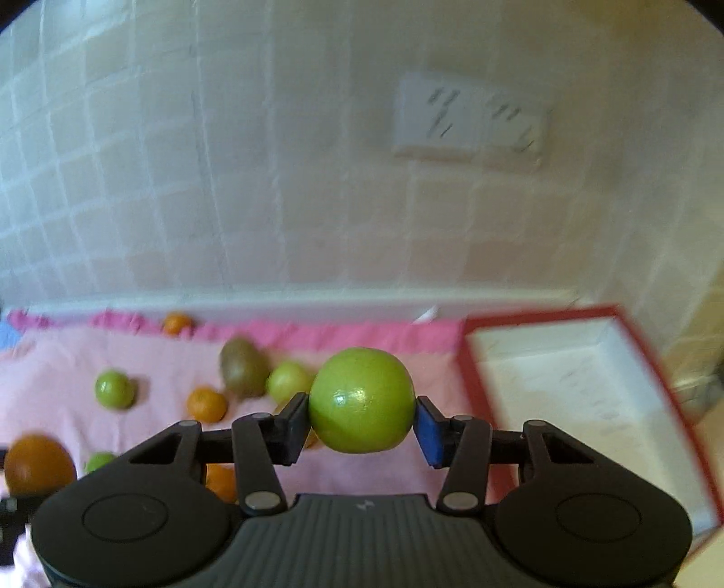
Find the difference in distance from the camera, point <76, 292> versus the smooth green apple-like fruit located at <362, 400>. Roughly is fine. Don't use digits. Two hundred eighty-seven millimetres
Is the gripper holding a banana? No, it isn't
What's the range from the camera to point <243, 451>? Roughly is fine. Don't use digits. Seventy-five millimetres
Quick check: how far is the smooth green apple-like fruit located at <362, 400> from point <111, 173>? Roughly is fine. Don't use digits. Four hundred ten millimetres
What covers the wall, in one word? Tiles
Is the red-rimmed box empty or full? Empty
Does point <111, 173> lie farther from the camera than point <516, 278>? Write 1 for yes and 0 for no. 0
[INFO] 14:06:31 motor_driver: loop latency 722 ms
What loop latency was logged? 722 ms
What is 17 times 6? 102
